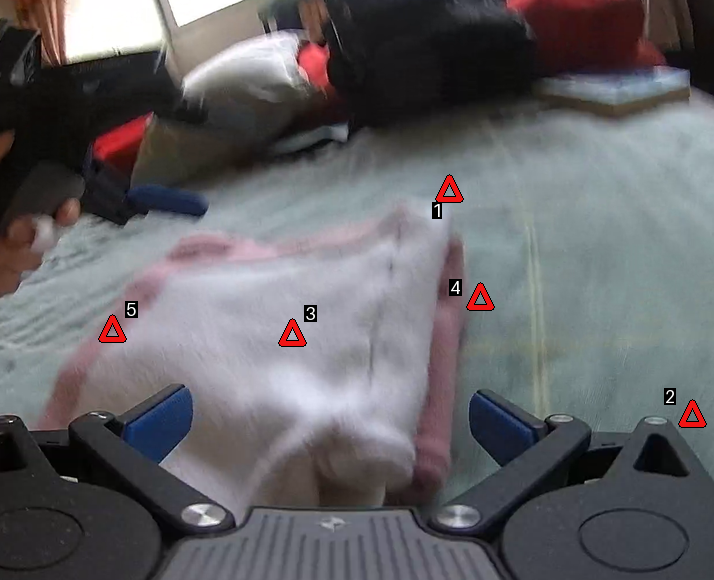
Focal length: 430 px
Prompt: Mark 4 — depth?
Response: 0.247m.

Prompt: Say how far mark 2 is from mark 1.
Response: 0.294m.

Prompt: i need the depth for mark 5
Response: 0.247m.

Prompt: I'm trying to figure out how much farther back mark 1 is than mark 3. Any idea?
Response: 0.192m.

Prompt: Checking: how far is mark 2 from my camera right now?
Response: 0.144m.

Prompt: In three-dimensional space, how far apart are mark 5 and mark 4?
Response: 0.232m.

